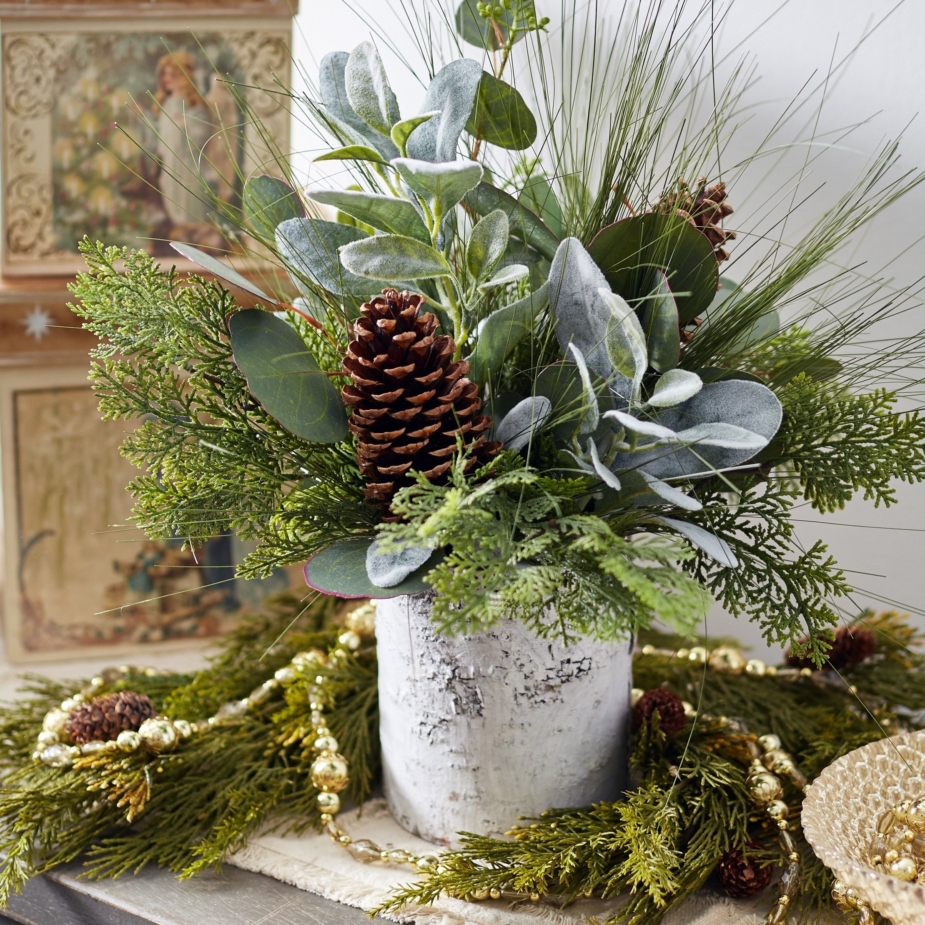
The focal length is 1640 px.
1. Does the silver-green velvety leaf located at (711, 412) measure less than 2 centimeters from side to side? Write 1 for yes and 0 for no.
0
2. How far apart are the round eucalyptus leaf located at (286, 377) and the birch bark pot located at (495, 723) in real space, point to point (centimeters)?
It comes to 20.2 centimeters.
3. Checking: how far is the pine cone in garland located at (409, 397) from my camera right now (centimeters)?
Somewhere near 73.9 centimeters.
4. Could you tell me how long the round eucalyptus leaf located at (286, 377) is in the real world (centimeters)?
It comes to about 7.6 centimeters.
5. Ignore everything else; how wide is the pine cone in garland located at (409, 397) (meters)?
It measures about 0.056 meters.
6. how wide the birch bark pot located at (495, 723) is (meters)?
The birch bark pot located at (495, 723): about 0.124 meters.
